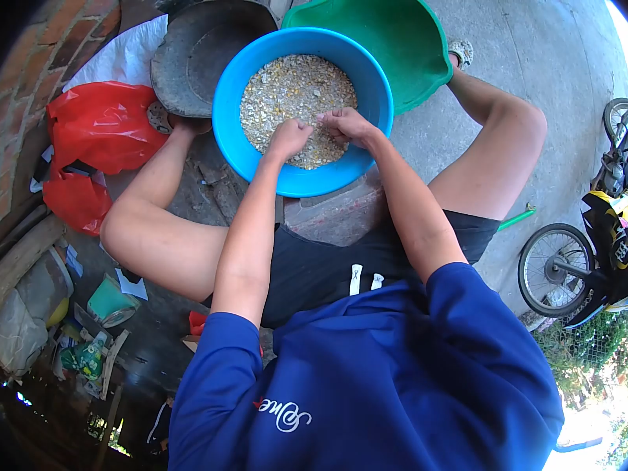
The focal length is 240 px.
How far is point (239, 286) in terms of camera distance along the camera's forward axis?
0.299m

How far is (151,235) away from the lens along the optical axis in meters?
0.328

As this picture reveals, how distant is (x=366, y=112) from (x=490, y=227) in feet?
1.281

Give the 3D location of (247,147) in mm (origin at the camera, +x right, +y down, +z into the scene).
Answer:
(-166, -217, 556)

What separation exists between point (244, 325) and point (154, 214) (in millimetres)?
253

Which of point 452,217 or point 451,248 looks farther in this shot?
point 452,217

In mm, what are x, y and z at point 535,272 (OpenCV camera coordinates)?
(1297, 213, 954)

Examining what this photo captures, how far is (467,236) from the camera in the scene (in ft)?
1.124

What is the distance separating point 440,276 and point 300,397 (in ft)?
0.687

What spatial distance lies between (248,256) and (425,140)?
0.801 m

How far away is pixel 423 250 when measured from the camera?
1.003ft

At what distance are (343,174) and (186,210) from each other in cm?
72.2

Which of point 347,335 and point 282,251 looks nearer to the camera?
point 347,335

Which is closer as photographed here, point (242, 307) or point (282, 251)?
point (242, 307)

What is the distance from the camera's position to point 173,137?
52.5cm

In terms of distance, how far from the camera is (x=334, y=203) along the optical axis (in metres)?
0.490

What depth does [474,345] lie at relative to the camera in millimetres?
175

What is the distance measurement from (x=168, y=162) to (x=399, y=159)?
1.601 ft

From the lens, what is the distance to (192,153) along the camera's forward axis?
0.768 m

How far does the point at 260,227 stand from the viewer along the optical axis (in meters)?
0.365

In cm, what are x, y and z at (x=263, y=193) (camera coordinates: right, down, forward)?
(-8.4, -7.0, 39.5)
